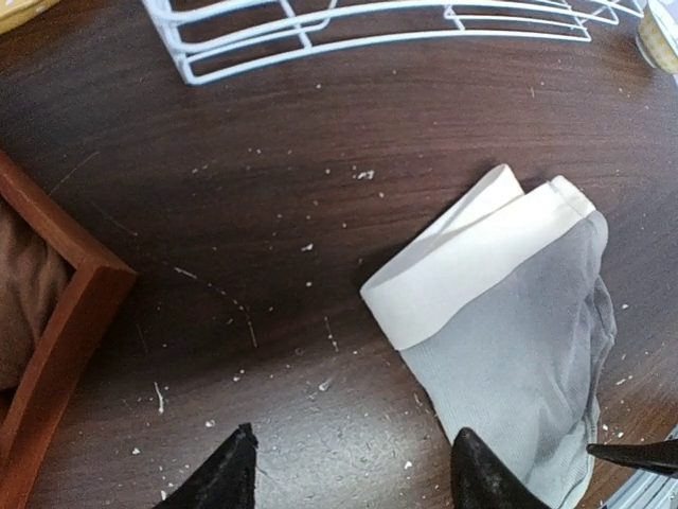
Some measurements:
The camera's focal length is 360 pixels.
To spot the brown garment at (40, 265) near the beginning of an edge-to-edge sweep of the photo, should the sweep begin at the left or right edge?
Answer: left
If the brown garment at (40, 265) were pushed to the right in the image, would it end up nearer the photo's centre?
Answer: yes
